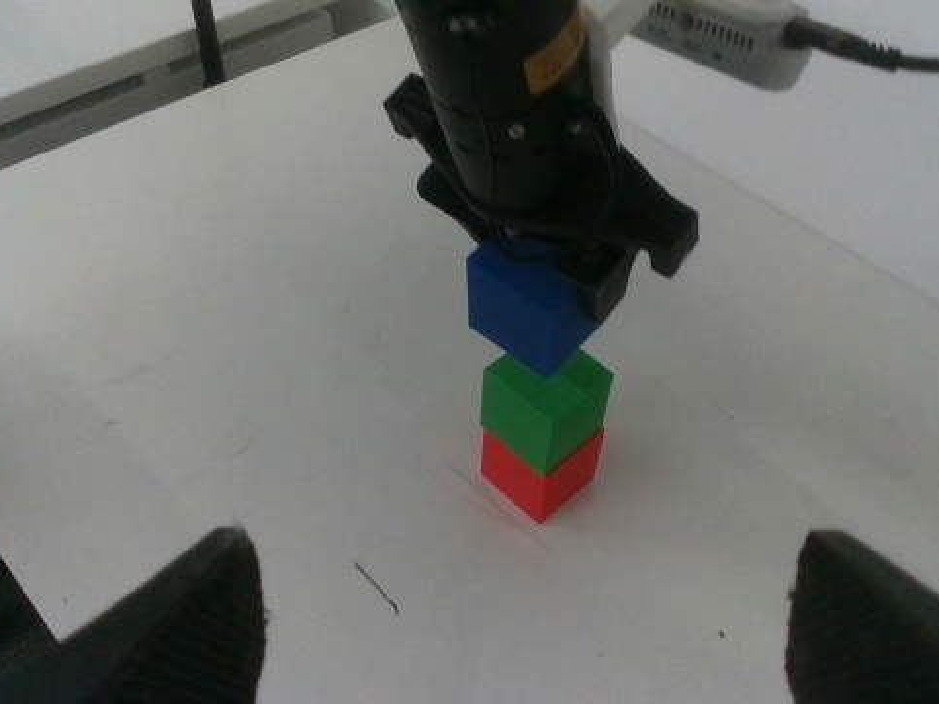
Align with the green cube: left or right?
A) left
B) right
B
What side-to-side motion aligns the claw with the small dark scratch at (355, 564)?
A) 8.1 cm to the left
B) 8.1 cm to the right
A
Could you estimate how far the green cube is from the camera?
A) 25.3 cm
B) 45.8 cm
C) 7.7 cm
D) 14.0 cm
B
